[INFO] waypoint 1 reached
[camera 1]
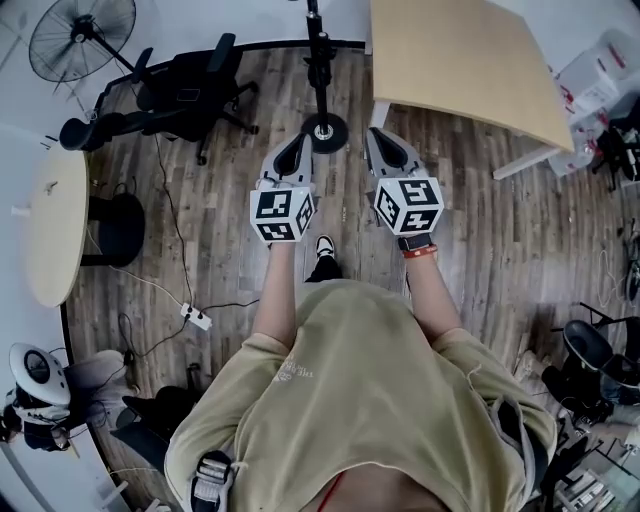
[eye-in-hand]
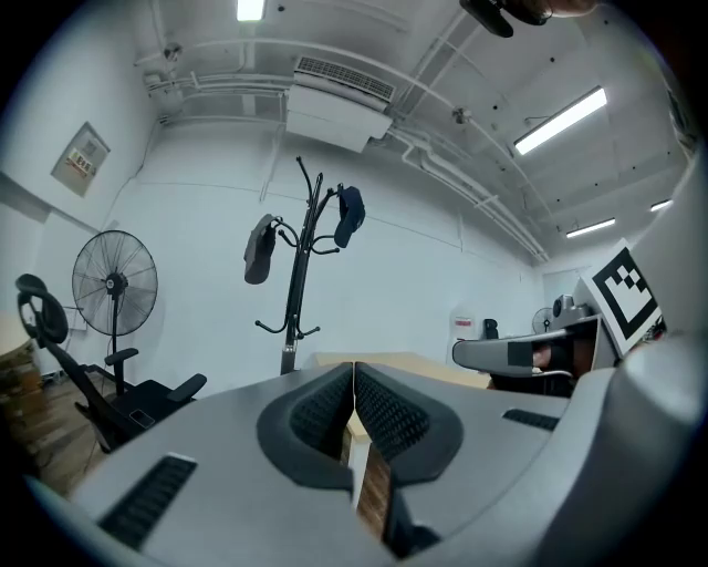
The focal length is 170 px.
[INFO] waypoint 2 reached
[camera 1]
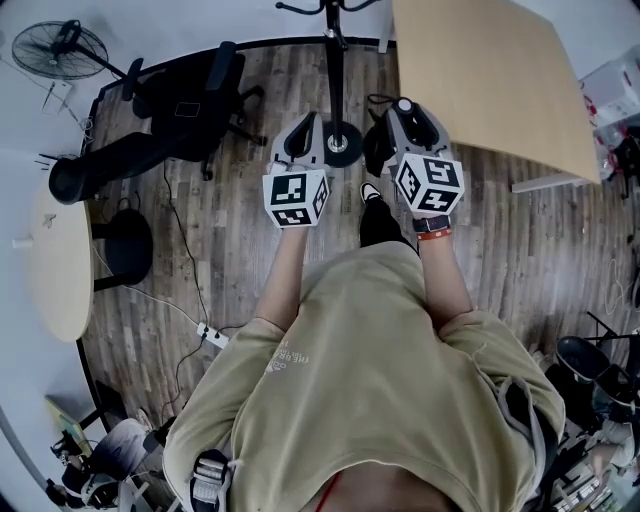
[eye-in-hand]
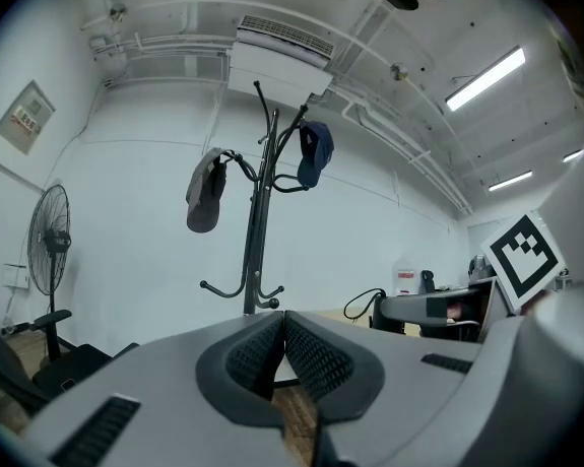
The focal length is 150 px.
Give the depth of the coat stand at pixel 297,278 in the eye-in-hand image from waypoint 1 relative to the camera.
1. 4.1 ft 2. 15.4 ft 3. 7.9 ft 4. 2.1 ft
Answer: 4.
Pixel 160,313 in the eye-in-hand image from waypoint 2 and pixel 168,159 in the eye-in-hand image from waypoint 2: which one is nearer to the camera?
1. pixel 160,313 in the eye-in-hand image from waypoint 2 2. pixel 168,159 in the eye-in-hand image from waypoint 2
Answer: 1.
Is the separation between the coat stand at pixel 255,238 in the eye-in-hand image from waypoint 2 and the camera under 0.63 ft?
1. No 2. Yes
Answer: 1.
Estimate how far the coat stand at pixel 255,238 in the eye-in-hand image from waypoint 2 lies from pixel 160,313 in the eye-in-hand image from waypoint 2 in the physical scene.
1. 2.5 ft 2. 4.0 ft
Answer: 2.
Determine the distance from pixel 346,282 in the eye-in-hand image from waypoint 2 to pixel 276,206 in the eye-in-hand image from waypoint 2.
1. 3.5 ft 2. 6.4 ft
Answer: 1.
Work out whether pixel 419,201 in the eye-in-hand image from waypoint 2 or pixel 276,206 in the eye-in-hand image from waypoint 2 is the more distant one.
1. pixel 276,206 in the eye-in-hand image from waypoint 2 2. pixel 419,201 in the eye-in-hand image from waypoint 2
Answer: 2.
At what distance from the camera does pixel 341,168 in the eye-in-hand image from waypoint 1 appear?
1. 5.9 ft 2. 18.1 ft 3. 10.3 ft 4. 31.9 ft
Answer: 1.
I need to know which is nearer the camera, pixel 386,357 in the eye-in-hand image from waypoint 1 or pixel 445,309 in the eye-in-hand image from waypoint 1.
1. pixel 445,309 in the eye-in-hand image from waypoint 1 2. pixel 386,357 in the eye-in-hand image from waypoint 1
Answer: 2.
